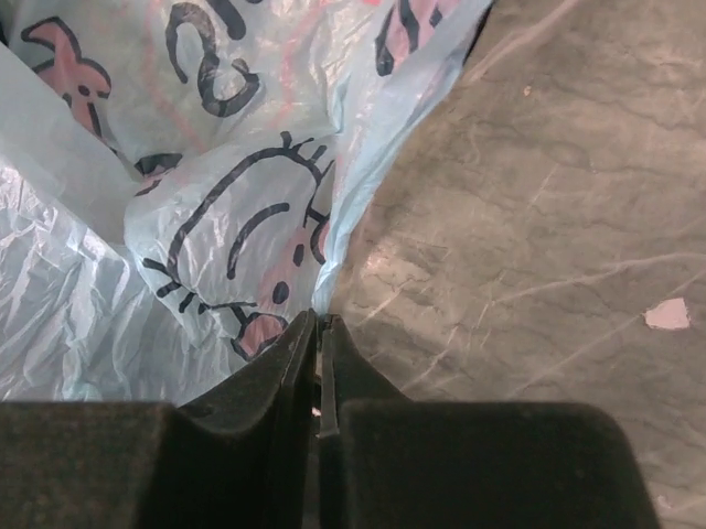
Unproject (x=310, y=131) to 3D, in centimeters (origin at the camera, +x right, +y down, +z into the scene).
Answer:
(-1.3, -4.0, 14.3)

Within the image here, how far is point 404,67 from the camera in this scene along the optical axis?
0.407ft

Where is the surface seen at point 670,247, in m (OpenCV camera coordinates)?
(0.080, -0.004, 0.123)

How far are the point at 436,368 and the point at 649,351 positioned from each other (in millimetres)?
58

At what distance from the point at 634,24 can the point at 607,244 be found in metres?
0.053

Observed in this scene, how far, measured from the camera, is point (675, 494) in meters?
0.135

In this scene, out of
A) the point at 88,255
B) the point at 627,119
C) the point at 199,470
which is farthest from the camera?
the point at 88,255

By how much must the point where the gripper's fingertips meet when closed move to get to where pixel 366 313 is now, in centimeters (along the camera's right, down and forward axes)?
(1.5, -0.2, 0.5)

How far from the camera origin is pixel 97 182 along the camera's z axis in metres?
0.163

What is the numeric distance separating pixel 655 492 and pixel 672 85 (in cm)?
10.9

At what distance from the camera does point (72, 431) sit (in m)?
0.032

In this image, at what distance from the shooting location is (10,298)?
0.185 meters

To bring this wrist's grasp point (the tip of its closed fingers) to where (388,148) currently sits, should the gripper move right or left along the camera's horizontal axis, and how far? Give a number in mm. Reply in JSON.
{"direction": "right", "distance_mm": 21}

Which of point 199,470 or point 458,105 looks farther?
point 458,105

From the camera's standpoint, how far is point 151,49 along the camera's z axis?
153 mm

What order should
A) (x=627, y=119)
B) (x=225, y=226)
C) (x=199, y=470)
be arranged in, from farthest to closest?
(x=225, y=226), (x=627, y=119), (x=199, y=470)

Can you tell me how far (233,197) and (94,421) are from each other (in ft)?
0.376

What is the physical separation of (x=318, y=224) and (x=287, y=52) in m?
0.052

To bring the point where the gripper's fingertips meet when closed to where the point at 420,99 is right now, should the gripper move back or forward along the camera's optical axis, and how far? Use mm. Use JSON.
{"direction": "back", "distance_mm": 23}

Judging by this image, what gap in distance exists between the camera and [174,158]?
6.40 inches

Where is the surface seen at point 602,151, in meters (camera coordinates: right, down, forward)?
(0.063, -0.029, 0.123)

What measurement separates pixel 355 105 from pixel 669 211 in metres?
0.085

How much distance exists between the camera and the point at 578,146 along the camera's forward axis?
0.409 ft

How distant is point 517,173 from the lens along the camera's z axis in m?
0.131

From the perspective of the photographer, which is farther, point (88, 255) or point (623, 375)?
point (88, 255)

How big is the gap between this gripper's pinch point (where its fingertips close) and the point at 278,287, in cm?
1.7

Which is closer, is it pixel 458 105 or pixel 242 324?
pixel 458 105
